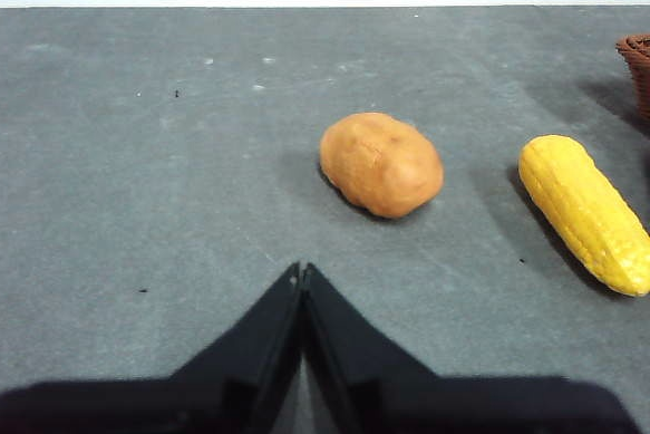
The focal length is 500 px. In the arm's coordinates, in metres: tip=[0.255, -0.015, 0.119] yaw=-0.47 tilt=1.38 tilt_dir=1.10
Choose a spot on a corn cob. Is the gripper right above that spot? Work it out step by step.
Corn cob: at (585, 212)
Where the gripper would land: below the picture
Offset right in the picture: about 0.163 m
Offset up in the picture: about 0.137 m
Picture right, in the arm's axes = (cos(yaw), sin(yaw)) = (cos(-0.47), sin(-0.47)) = (0.892, -0.453)
Picture up, in the arm's axes = (-sin(yaw), cos(yaw)) = (0.453, 0.892)
Move = offset right * picture right + offset up * picture up = 0.163 * (0.892, -0.453) + 0.137 * (0.453, 0.892) = (0.207, 0.048) m
New position = tip + move = (0.255, -0.015) + (0.207, 0.048) = (0.462, 0.033) m
Distance to move = sqrt(0.207^2 + 0.048^2) = 0.212 m
Lined up (within 0.02 m)? 0.212 >= 0.02, so no
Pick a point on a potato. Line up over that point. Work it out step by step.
Potato: at (381, 164)
Where the gripper would land: below the picture
Offset right in the picture: about 0.050 m
Offset up in the picture: about 0.161 m
Picture right, in the arm's axes = (cos(yaw), sin(yaw)) = (cos(-0.47), sin(-0.47)) = (0.892, -0.453)
Picture up, in the arm's axes = (-sin(yaw), cos(yaw)) = (0.453, 0.892)
Move = offset right * picture right + offset up * picture up = 0.050 * (0.892, -0.453) + 0.161 * (0.453, 0.892) = (0.118, 0.121) m
New position = tip + move = (0.255, -0.015) + (0.118, 0.121) = (0.373, 0.106) m
Distance to move = sqrt(0.118^2 + 0.121^2) = 0.169 m
Lined up before the move (within 0.02 m)? 0.169 >= 0.02, so no
